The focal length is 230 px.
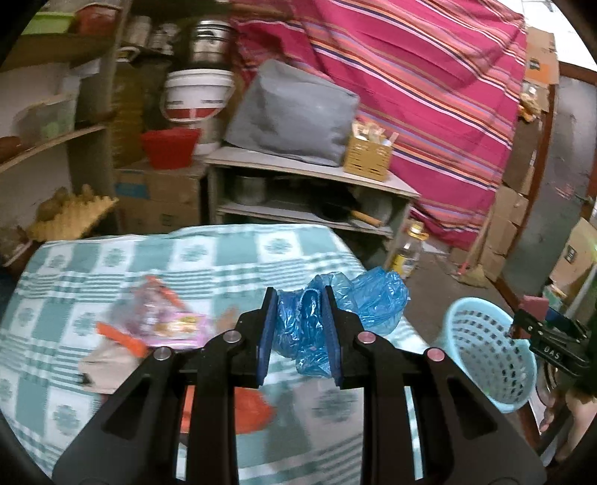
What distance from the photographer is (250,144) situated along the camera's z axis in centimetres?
85.5

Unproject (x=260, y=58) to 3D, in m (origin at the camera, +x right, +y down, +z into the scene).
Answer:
(-0.180, -0.844, 0.837)

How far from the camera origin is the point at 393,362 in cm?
5.8

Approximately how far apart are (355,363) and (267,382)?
195 millimetres

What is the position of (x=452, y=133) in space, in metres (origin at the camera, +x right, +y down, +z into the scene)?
(0.832, -0.564, 0.949)

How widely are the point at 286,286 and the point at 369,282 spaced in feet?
0.644

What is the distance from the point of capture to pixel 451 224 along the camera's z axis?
4.119 feet

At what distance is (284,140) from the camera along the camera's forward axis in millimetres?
779

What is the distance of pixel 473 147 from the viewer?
0.978 meters

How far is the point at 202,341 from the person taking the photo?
0.223 metres

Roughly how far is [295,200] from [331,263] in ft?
1.982

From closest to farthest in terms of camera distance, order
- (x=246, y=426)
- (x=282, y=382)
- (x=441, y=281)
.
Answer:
(x=246, y=426) → (x=282, y=382) → (x=441, y=281)

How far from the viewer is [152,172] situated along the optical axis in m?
0.598

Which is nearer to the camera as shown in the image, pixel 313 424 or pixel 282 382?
pixel 313 424

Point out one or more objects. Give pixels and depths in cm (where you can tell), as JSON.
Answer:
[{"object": "light blue perforated basket", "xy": [485, 354]}, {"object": "crumpled blue plastic bag", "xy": [375, 301], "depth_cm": 16.0}, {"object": "pink wrapper", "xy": [168, 321], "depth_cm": 24.1}, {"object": "orange scrap", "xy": [250, 410], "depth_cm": 15.3}, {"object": "tabletop", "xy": [75, 269]}]

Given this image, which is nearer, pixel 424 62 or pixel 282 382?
pixel 282 382

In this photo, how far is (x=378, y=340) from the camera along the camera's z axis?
7.1cm

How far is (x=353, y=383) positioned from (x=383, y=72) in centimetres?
117.5
